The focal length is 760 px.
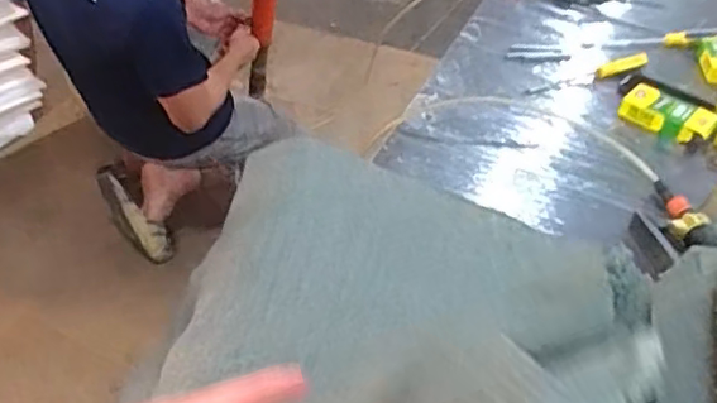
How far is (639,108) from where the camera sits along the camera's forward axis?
1.400m

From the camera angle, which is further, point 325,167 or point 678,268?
point 678,268

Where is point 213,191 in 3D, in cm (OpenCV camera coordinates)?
(-31.9, -2.2, 163.5)

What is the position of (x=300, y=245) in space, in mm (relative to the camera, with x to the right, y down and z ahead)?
(-54, 41, 698)

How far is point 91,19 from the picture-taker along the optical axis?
1.312 metres

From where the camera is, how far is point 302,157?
2.743 ft

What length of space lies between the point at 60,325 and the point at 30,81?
36.93 inches

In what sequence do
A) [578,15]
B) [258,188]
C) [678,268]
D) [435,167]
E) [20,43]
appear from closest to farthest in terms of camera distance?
[258,188] < [678,268] < [435,167] < [578,15] < [20,43]

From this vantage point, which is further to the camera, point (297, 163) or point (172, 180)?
point (172, 180)

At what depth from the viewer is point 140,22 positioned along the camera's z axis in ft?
4.211

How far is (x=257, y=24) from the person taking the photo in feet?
5.608

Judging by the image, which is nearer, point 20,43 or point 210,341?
point 210,341

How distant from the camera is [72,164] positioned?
1813 mm

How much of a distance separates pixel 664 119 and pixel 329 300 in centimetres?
96.2

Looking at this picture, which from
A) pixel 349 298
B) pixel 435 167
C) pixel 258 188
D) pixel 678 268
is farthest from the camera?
pixel 435 167

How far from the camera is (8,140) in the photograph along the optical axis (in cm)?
203.7

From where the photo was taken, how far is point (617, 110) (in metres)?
1.407

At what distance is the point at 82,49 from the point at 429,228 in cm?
88.5

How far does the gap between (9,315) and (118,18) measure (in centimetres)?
65.2

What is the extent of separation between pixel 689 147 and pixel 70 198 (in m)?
1.272

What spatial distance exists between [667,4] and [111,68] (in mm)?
1220

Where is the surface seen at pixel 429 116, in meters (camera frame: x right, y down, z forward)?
(0.122, -0.149, 1.342)

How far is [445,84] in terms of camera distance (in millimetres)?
1442
